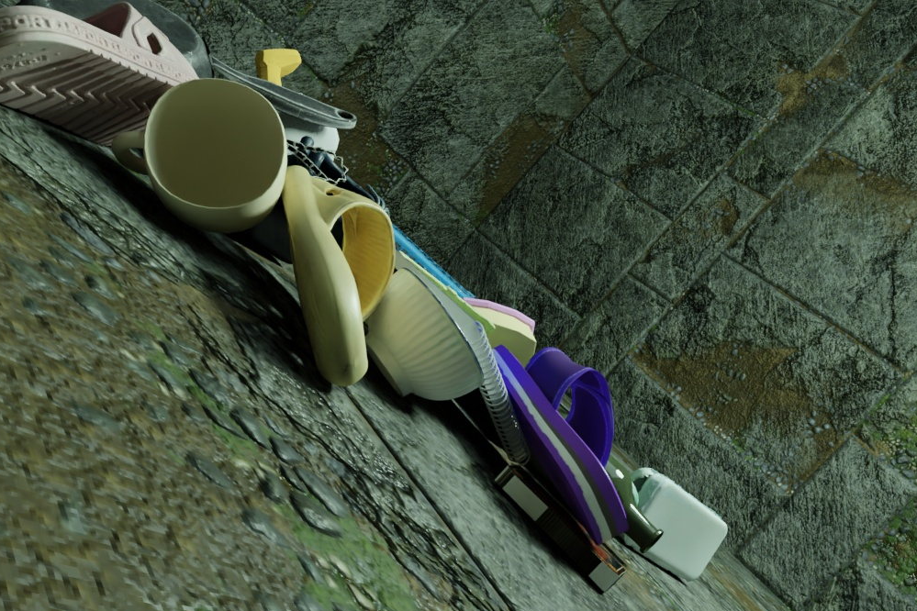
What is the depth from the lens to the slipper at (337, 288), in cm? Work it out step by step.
Edge pixels: (304, 167), (342, 385)
Physical span parallel to the image plane ≈ 16.5 cm
Span in pixels = √((342 - 304)² + (385 - 167)²) = 221 px
Focal length ≈ 840 px
Distance = focal length · physical span / span in pixels = 840 · 16.5 / 221 = 62.7 cm
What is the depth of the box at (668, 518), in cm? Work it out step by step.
Edge pixels: (621, 491), (714, 554)
Physical span parallel to the image plane ≈ 13.8 cm
Span in pixels = √((714 - 621)² + (554 - 491)²) = 112 px
Distance = focal length · physical span / span in pixels = 840 · 13.8 / 112 = 103.5 cm
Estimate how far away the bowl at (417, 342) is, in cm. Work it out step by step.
Edge pixels: (391, 276), (479, 387)
Physical span parallel to the image plane ≈ 11.6 cm
Span in pixels = √((479 - 391)² + (387 - 276)²) = 142 px
Distance = focal length · physical span / span in pixels = 840 · 11.6 / 142 = 68.6 cm
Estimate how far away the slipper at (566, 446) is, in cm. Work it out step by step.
Edge pixels: (493, 352), (626, 515)
Physical span parallel to the image plane ≈ 18.9 cm
Span in pixels = √((626 - 493)² + (515 - 352)²) = 210 px
Distance = focal length · physical span / span in pixels = 840 · 18.9 / 210 = 75.6 cm
